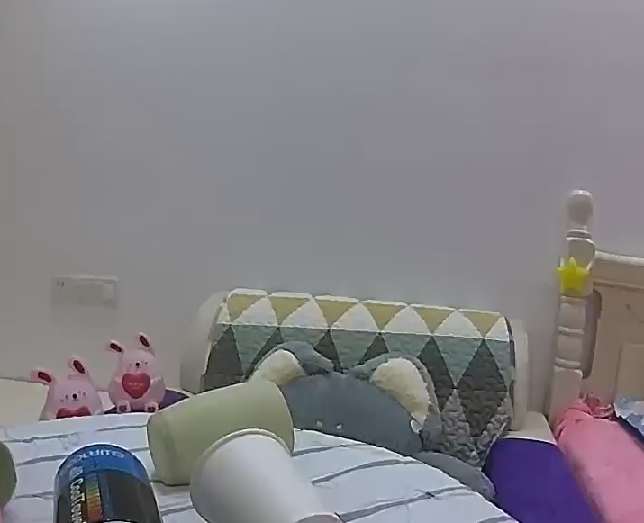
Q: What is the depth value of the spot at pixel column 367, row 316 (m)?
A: 1.205 m or so.
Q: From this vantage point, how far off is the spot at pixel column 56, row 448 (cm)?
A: Around 44.7 cm.
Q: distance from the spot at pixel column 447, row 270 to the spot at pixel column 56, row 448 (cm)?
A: My estimate is 99.5 cm.
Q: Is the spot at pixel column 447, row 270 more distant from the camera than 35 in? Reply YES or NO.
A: YES.
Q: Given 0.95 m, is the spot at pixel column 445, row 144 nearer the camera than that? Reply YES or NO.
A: NO.
